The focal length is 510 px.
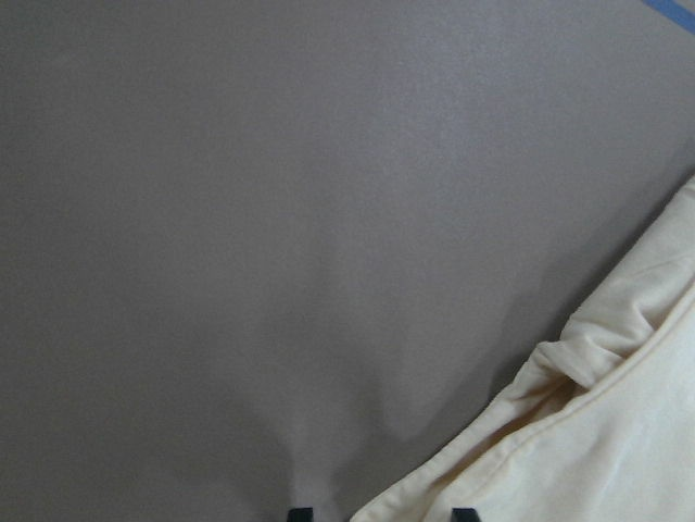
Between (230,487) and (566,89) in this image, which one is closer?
(230,487)

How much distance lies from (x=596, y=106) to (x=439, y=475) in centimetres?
16.3

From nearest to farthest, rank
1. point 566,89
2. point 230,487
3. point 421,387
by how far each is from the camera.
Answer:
1. point 230,487
2. point 421,387
3. point 566,89

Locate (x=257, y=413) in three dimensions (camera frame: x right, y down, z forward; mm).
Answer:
(-28, 47, 159)

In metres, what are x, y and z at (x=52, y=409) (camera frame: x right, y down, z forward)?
(-0.083, 0.041, 0.141)

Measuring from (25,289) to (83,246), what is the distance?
0.019 m

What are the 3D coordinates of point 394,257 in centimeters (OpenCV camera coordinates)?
(1.6, -0.2, 17.8)

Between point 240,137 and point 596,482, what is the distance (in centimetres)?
17.1

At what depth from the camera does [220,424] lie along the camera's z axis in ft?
0.508

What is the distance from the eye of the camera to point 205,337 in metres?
0.155

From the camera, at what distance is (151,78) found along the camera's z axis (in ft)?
0.513

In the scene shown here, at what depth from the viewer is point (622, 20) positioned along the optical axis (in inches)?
8.70

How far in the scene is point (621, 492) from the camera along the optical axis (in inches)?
7.33

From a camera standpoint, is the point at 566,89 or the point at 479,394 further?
the point at 566,89

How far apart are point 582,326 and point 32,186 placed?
0.187 meters

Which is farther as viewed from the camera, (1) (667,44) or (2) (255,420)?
(1) (667,44)

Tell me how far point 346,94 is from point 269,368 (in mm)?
97

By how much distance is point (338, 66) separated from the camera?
177 millimetres

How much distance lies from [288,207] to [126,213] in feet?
0.162

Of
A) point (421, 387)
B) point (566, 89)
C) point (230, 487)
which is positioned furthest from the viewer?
point (566, 89)

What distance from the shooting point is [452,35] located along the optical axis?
0.193m

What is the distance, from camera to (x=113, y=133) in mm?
151

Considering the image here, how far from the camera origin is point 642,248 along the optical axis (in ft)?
0.652
